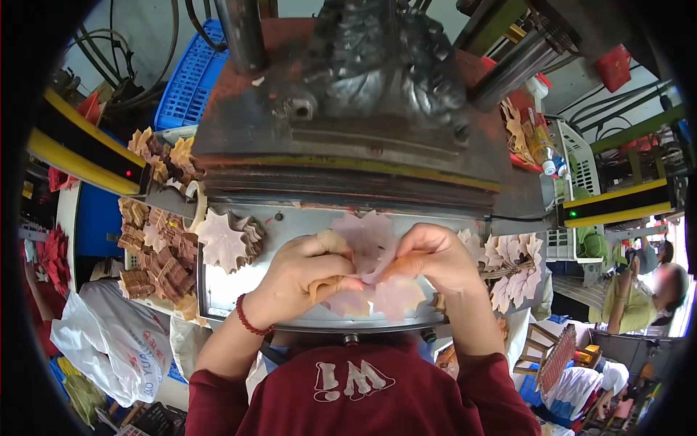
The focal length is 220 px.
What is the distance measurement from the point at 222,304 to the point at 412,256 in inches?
12.06

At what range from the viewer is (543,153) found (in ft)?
1.133

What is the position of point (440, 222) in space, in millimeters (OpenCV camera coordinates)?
(148, -2, 398)

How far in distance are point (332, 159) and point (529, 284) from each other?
0.495m

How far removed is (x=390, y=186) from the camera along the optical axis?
12.24 inches

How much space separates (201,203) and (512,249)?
57.5 centimetres

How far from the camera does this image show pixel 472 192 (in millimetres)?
334

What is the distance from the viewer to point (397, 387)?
0.621 feet

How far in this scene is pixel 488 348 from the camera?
0.255m

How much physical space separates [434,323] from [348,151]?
1.109 ft

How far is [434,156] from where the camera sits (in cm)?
27.4

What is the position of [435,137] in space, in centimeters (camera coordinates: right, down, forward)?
(8.2, -9.5, 22.4)

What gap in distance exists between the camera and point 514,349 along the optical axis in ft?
2.045

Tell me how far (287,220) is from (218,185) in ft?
0.407

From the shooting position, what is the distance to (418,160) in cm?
26.8

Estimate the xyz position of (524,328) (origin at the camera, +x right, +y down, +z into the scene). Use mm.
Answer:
(624, 401, 613)

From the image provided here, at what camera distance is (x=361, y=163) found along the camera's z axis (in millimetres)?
269
